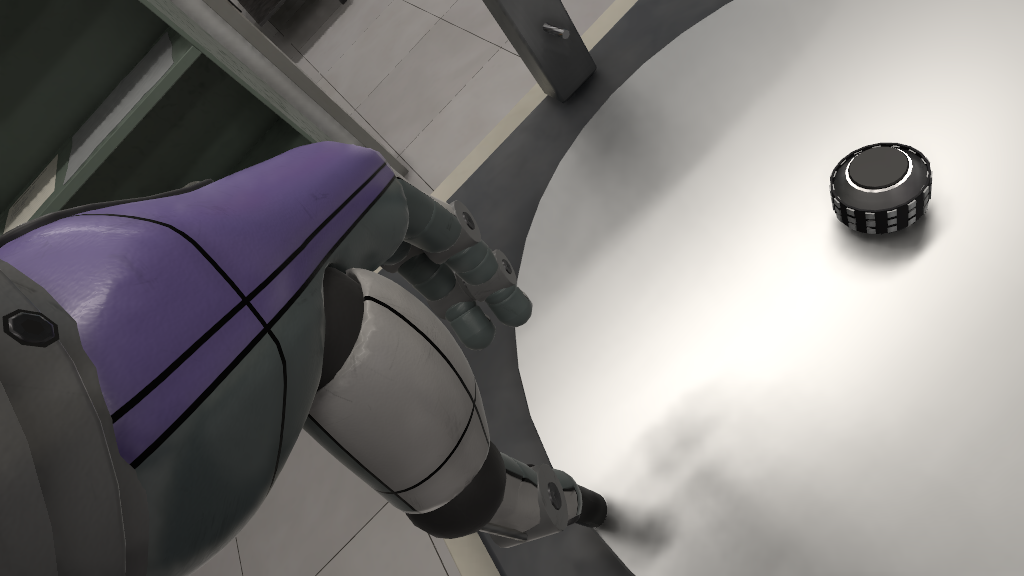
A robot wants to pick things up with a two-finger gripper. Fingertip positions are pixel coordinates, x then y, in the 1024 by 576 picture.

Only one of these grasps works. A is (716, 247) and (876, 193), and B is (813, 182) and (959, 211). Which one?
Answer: B

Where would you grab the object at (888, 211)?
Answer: [[805, 206], [962, 188]]

